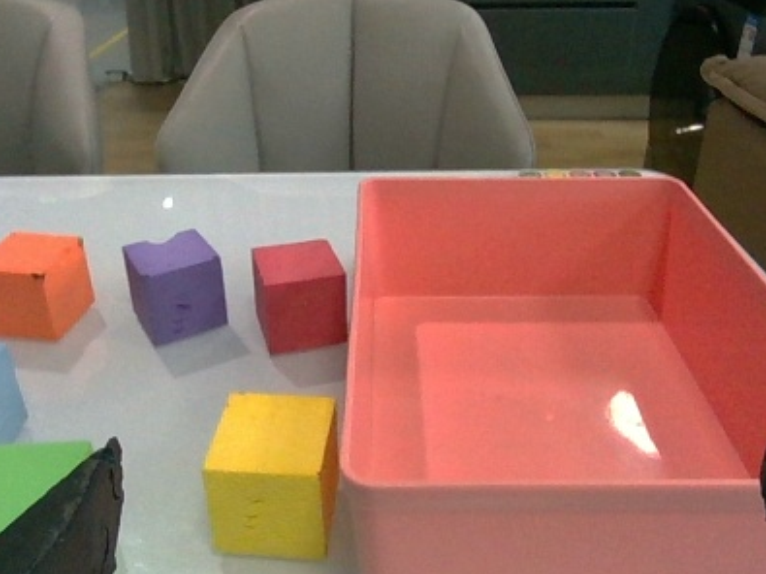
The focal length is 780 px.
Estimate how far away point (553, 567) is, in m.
0.339
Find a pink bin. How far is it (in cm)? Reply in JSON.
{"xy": [576, 367], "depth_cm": 55.2}
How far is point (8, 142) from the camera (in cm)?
107.9
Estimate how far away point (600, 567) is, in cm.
33.8
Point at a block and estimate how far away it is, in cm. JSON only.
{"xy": [272, 460], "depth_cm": 38.6}
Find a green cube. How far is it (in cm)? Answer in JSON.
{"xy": [0, 479], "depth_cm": 37.9}
